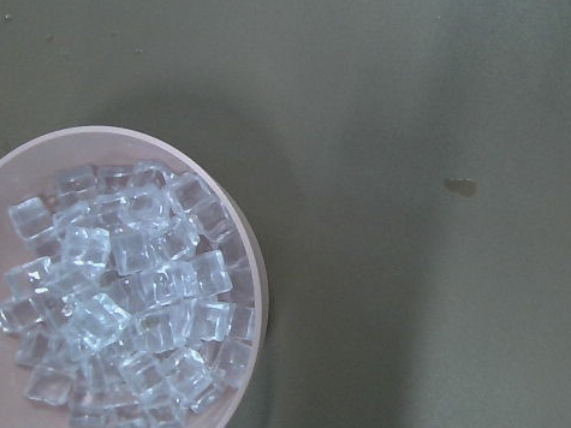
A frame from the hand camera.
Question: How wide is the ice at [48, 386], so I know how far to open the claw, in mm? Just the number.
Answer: 28

